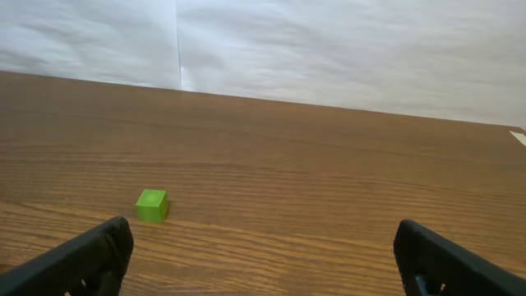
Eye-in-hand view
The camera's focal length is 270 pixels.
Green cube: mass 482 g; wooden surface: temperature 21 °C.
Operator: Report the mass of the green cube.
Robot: 482 g
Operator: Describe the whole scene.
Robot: A small green cube sits on a brown wood-grain surface, towards the left. Two dark gripper fingers reach in from the lower left and lower right corners. Behind the surface is a plain, whitish backdrop.
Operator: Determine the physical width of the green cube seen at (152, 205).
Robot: Looks like 3.5 centimetres.
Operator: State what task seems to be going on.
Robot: The gripper seems to be about to pick up the small green cube.
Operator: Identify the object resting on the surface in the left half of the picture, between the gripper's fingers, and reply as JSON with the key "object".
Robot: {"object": "green cube"}
